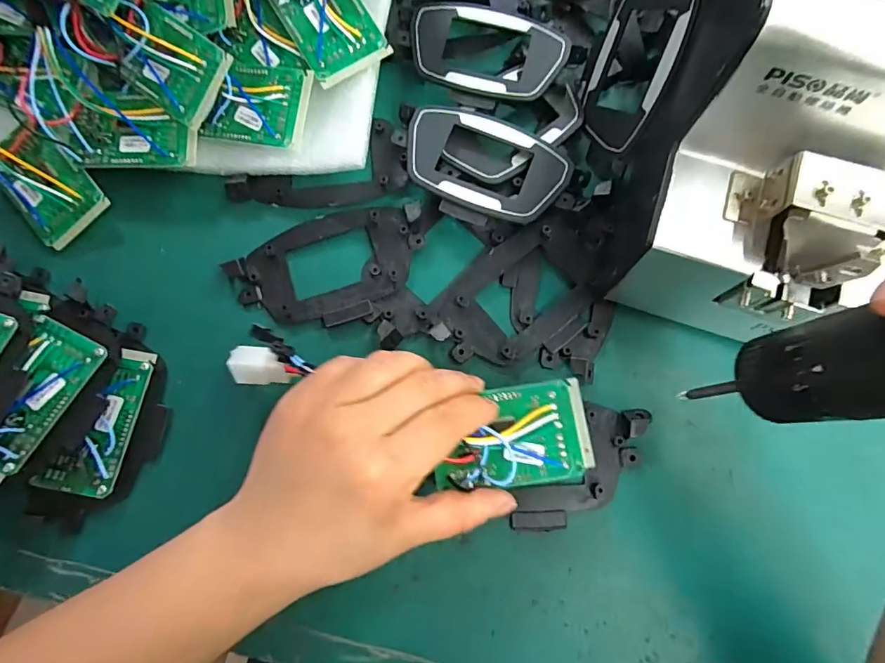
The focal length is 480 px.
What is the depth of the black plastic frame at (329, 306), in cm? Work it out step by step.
Opposite edges: (221, 266), (423, 241)
Real size ≈ 12.4 cm
Size in the image = sqrt((423 - 221)^2 + (266 - 241)^2) = 204 px
Distance = focal length * real size / size in the image = 480 * 12.4 / 204 = 29.2 cm
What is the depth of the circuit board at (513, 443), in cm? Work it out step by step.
Opposite edges: (434, 471), (594, 453)
Real size ≈ 8.1 cm
Size in the image = sqrt((594 - 434)^2 + (471 - 453)^2) = 161 px
Distance = focal length * real size / size in the image = 480 * 8.1 / 161 = 24.1 cm
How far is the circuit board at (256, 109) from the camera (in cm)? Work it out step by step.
Opposite edges: (214, 102), (306, 116)
Real size ≈ 5.7 cm
Size in the image = sqrt((306 - 214)^2 + (116 - 102)^2) = 93 px
Distance = focal length * real size / size in the image = 480 * 5.7 / 93 = 29.4 cm
